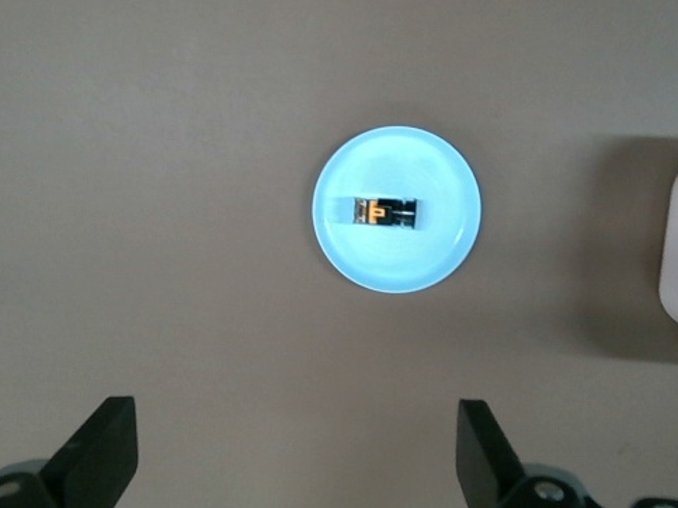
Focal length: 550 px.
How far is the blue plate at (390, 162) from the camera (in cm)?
61.5
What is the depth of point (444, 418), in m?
0.645
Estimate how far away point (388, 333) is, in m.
0.638
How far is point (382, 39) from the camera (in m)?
0.607
